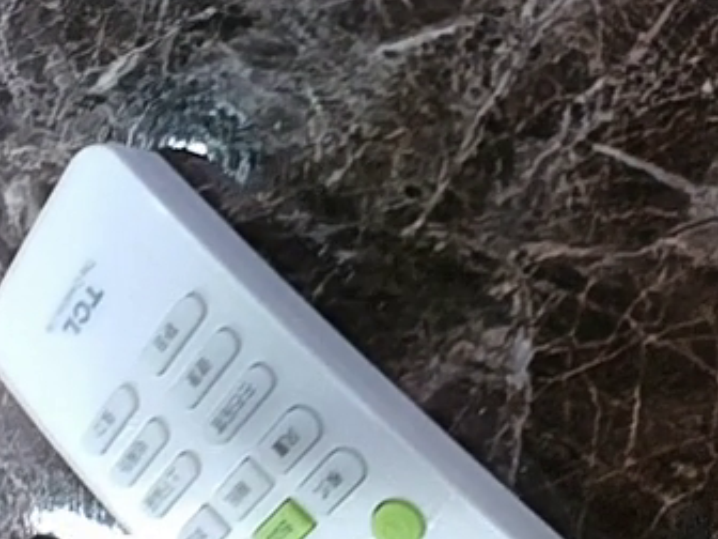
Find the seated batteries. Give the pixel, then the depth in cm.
This photo doesn't show any seated batteries.
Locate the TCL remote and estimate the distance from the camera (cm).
(274, 488), 11.6 centimetres
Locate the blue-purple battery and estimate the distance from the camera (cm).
I can't tell, because I don't see any blue-purple battery.
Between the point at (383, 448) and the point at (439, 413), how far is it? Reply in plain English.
The point at (383, 448) lies at a distance from the point at (439, 413) of about 1.6 centimetres.
